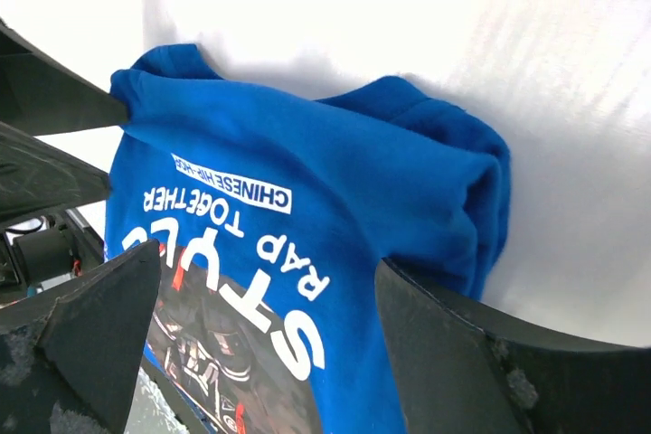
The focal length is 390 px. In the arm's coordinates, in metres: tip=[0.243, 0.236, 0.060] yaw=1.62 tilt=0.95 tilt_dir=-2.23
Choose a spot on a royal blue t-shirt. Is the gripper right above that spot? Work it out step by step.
Royal blue t-shirt: at (283, 187)
Where the gripper would land: (304, 246)
Gap right in the picture ≈ -0.014 m
Gap up in the picture ≈ 0.023 m
Picture right, in the arm's axes = (cos(yaw), sin(yaw)) = (cos(1.62), sin(1.62)) = (-0.049, 0.999)
Picture up, in the arm's axes = (-sin(yaw), cos(yaw)) = (-0.999, -0.049)
Move = gap right × picture right + gap up × picture up = -0.014 × (-0.049, 0.999) + 0.023 × (-0.999, -0.049) = (-0.022, -0.015) m
Target = tip + move = (0.243, 0.236) + (-0.022, -0.015) = (0.221, 0.221) m
Distance to move = √((-0.022)² + (-0.015)²) = 0.027 m
Lined up (within 0.02 m)? 0.027 ≥ 0.02, so no
